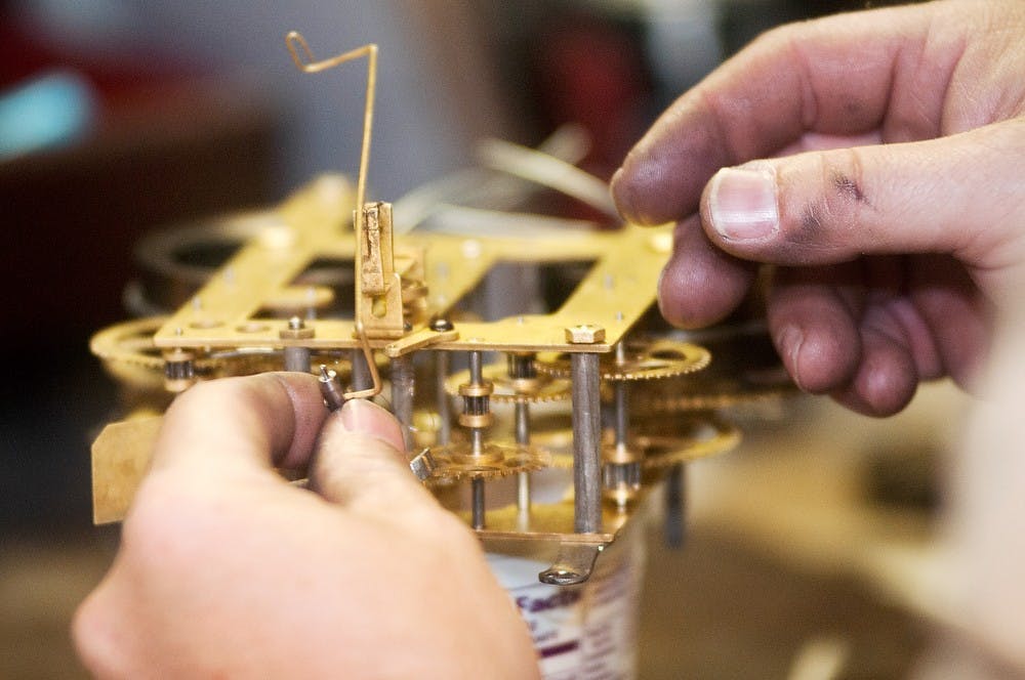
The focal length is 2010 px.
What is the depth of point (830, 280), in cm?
51.3
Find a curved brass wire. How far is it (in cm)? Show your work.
Pixel: (362, 178)
Opposite edges: (337, 55), (377, 393)
Apparent span = √((377 - 337)² + (393 - 55)²) = 340 px
Actual span ≈ 7.3 cm
Depth = focal length · actual span / apparent span = 2010 · 7.3 / 340 = 43.2 cm
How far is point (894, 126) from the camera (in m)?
0.517
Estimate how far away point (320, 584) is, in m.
0.326
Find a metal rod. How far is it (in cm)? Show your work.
Pixel: (586, 444)
Opposite edges: (586, 354), (588, 533)
Apparent span = √((588 - 586)² + (533 - 354)²) = 179 px
Actual span ≈ 3.6 cm
Depth = focal length · actual span / apparent span = 2010 · 3.6 / 179 = 40.4 cm
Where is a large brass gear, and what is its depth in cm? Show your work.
Pixel: (149, 357)
Opposite edges: (91, 349), (347, 366)
Apparent span = √((347 - 91)² + (366 - 349)²) = 257 px
Actual span ≈ 5.9 cm
Depth = focal length · actual span / apparent span = 2010 · 5.9 / 257 = 46.1 cm
